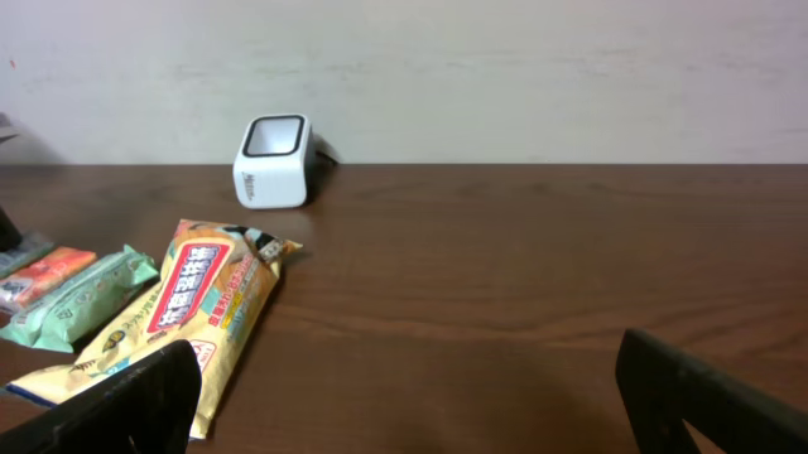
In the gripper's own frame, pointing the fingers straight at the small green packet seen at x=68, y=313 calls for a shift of 26.2 centimetres left and 12.5 centimetres down.
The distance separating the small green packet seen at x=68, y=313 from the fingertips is 34.6 centimetres.
